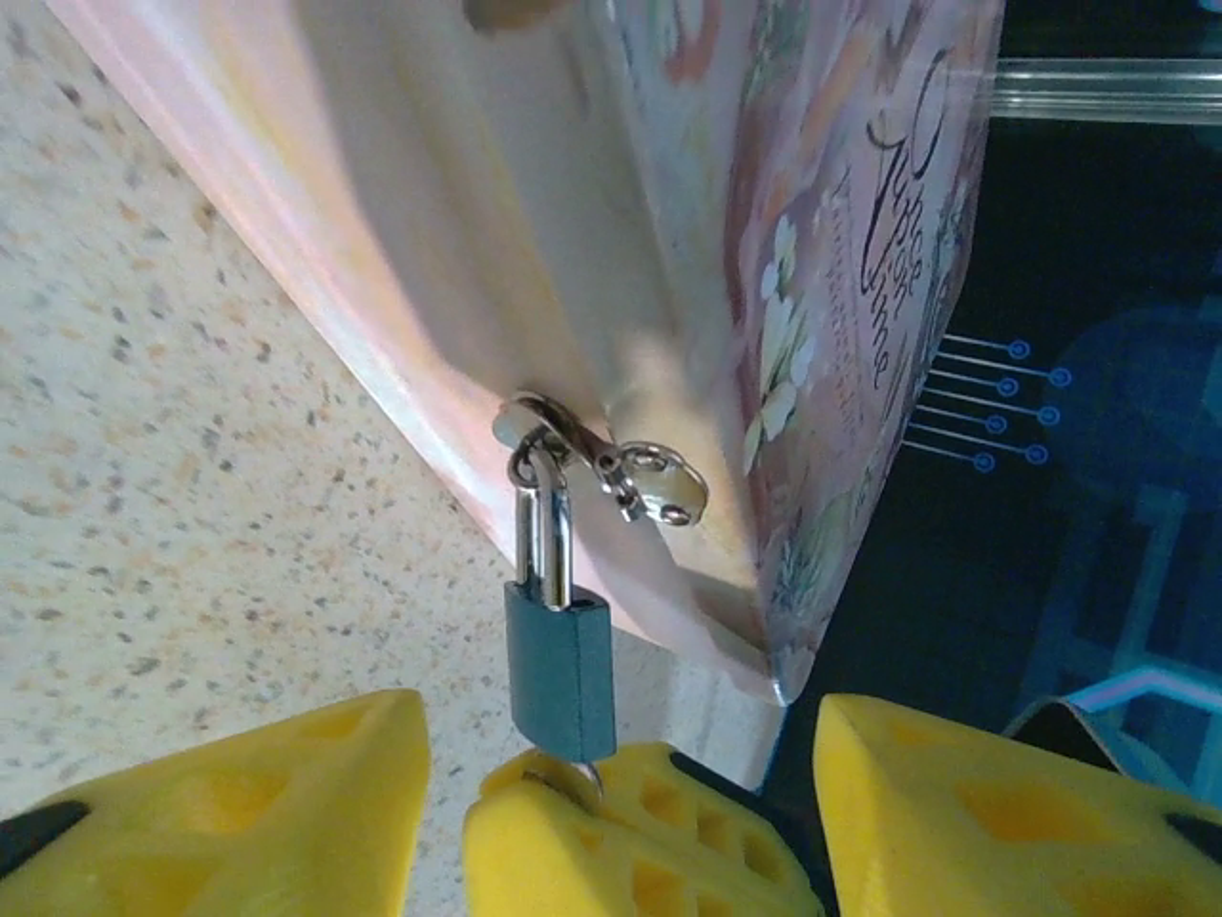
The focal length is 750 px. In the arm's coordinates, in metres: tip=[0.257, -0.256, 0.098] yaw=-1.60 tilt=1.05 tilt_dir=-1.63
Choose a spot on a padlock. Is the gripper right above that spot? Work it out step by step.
Padlock: at (558, 625)
Where the gripper would land: (203, 531)
Error right in the image ≈ 0.012 m
Error up in the image ≈ -0.001 m
Image right, in the arm's axes = (cos(yaw), sin(yaw)) = (cos(-1.60), sin(-1.60)) = (-0.029, -1.000)
Image up, in the arm's axes = (-sin(yaw), cos(yaw)) = (1.000, -0.029)
Move = error right × image right + error up × image up = 0.012 × (-0.029, -1.000) + (-0.001) × (1.000, -0.029) = (-0.001, -0.012) m
Target = tip + move = (0.257, -0.256) + (-0.001, -0.012) = (0.256, -0.268) m
Length of the move = √((-0.001)² + (-0.012)²) = 0.012 m
Lined up (within 0.02 m)? 0.012 < 0.02, so yes
